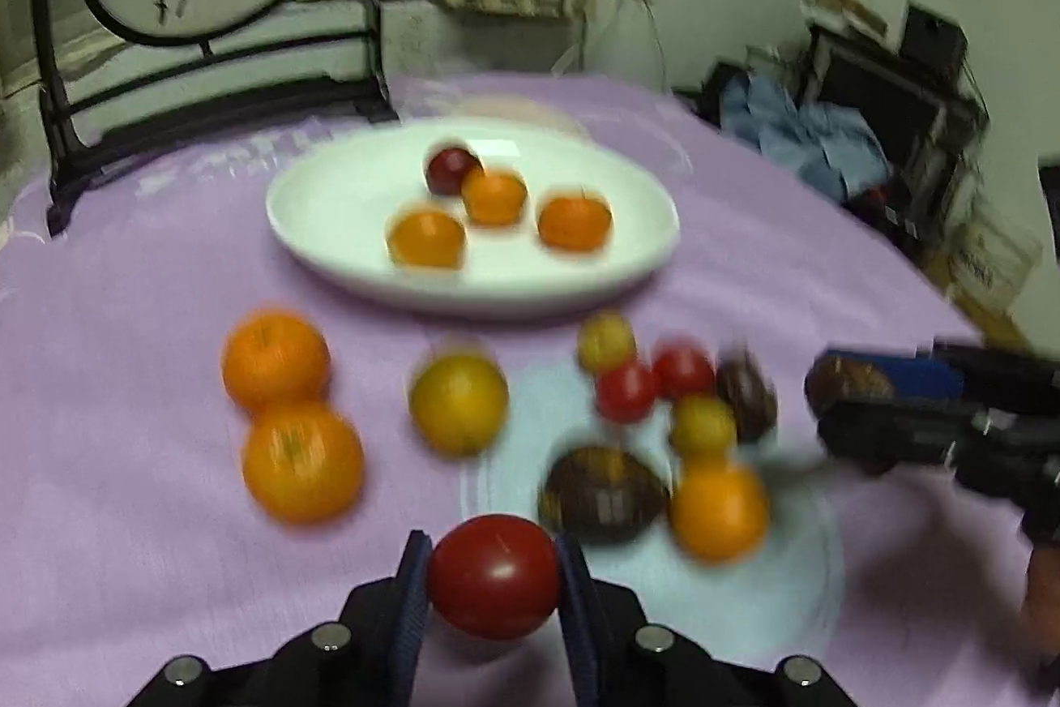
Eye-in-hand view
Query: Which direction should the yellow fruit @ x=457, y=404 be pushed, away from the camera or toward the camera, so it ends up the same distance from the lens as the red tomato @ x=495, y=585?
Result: Toward the camera.
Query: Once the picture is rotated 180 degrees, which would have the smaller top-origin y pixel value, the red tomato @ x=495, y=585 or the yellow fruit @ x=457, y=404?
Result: The red tomato.
